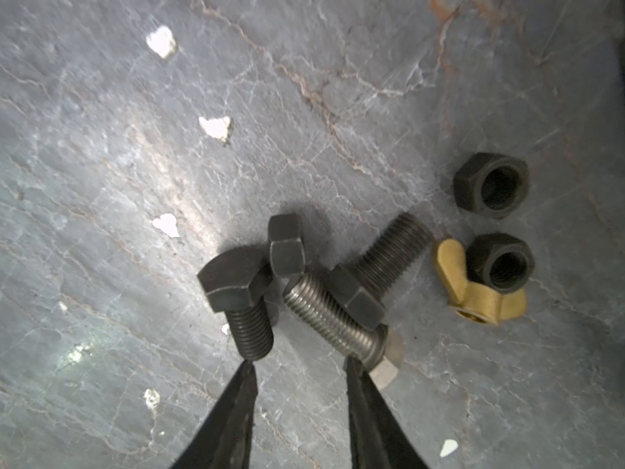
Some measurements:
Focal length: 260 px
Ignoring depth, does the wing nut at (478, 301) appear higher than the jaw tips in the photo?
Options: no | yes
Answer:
yes
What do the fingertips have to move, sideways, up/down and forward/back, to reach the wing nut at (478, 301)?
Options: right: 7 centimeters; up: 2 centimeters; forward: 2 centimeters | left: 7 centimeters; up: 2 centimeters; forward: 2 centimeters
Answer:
right: 7 centimeters; up: 2 centimeters; forward: 2 centimeters
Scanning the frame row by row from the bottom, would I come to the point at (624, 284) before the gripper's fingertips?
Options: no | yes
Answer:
no
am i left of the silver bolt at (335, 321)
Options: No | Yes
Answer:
Yes
